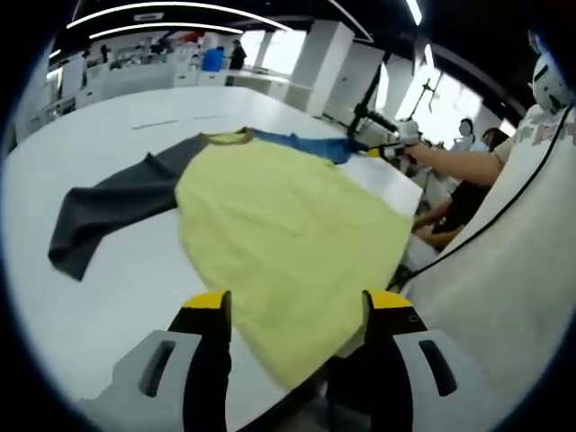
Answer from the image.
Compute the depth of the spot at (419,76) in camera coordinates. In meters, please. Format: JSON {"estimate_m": 2.773}
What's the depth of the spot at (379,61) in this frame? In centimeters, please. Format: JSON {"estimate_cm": 317.1}
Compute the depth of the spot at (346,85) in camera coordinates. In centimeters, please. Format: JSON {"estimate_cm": 394.5}
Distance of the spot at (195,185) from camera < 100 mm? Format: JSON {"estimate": false}
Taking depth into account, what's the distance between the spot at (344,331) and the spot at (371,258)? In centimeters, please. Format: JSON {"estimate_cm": 11.8}
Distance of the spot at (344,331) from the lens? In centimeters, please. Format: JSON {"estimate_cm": 16.0}
